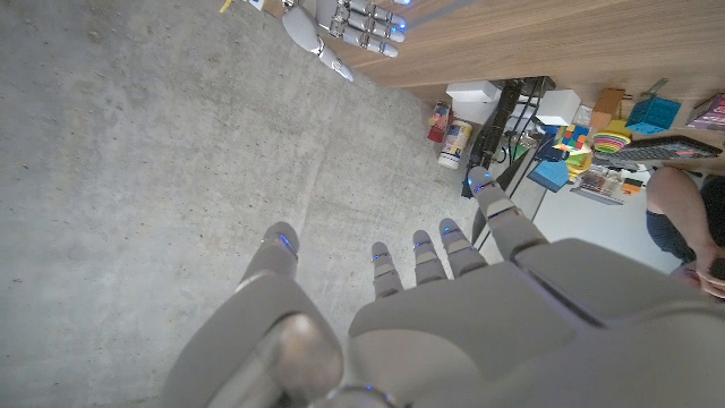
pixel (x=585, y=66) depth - 0.49 m
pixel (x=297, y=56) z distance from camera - 0.87 m
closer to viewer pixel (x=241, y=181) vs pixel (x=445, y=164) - Pixel (x=241, y=181)
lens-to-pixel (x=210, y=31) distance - 0.74 m
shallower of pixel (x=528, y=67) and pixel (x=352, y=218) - Pixel (x=528, y=67)
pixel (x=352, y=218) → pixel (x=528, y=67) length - 0.81 m
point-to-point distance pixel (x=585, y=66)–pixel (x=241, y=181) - 0.97 m
